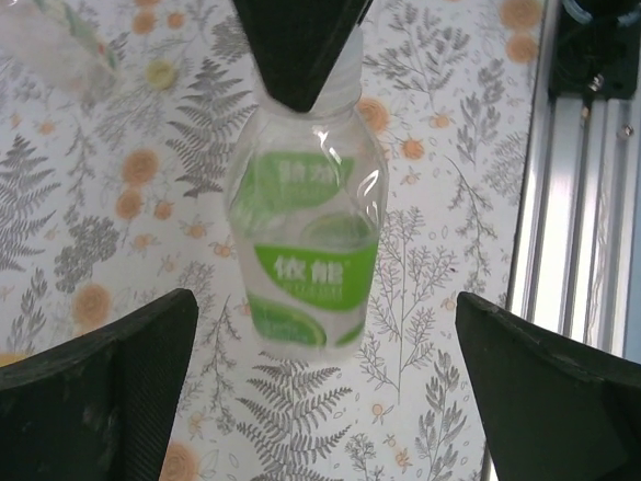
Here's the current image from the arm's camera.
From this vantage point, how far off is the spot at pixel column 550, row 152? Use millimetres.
About 382 mm.
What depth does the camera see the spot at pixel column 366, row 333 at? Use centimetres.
It's 37.2 cm away.
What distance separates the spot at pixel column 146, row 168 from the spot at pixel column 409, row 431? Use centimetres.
Around 35.6 cm, point to point.
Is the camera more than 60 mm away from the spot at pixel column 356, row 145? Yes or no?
yes
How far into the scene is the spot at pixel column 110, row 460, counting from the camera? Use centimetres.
I'd estimate 8.9 cm.
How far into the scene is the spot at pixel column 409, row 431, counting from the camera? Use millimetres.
350 mm from the camera.
